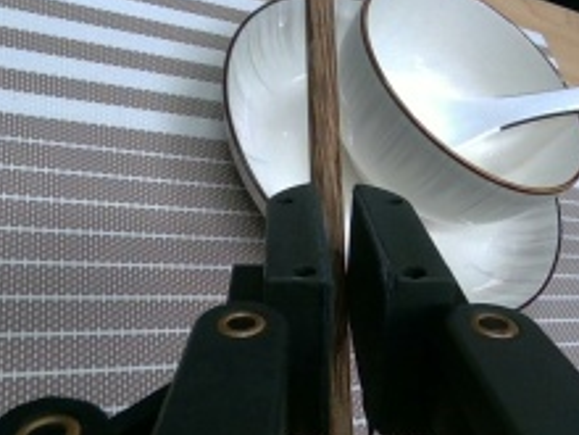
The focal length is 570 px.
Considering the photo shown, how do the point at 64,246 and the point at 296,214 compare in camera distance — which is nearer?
the point at 296,214

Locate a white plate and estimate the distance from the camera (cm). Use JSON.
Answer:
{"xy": [264, 98], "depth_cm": 26.8}

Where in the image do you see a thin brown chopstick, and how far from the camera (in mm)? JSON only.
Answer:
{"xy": [322, 59], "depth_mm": 118}

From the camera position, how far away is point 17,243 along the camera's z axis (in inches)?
7.66

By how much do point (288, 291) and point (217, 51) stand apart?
0.229m

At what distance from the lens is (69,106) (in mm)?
231

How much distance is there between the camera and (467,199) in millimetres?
217

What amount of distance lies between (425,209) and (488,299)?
0.174 feet

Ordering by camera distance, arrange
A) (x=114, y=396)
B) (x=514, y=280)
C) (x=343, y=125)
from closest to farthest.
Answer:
1. (x=114, y=396)
2. (x=343, y=125)
3. (x=514, y=280)

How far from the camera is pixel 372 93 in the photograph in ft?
0.696

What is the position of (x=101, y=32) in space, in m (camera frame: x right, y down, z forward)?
(-0.086, -0.084, 0.258)

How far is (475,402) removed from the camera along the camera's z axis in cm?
6.4

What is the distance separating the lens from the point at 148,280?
0.686ft

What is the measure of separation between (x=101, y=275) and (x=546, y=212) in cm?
21.6

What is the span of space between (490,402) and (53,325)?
0.528ft

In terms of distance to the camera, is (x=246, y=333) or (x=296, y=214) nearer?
(x=246, y=333)

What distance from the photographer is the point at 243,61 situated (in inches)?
10.05

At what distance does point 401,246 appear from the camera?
0.087 m

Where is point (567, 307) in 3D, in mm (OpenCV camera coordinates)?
(148, 48, 305)
